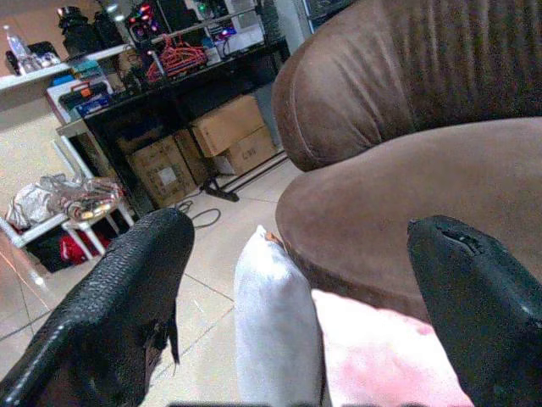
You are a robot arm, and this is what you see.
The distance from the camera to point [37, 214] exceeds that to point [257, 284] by 131.9 centimetres.
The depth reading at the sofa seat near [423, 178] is 55.8 centimetres.
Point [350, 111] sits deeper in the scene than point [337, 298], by 33.1 centimetres.
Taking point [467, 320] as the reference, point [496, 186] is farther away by 40.3 centimetres.
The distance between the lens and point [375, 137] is 85.8 centimetres.
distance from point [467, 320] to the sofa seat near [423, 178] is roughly 52.8 centimetres
